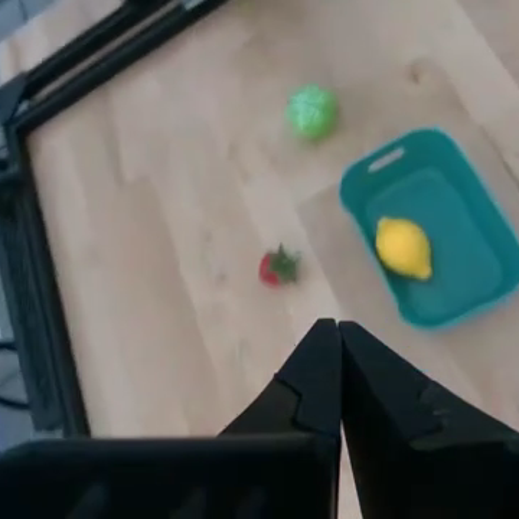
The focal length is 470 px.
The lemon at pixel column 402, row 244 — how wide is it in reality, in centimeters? 4.3 centimeters
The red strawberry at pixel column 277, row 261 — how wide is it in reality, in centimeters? 3.5 centimeters
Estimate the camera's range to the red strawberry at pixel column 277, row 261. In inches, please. 16.8 inches
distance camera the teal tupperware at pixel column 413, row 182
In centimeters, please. 42.9 centimeters
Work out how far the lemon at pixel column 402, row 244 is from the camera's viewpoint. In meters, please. 0.382 meters
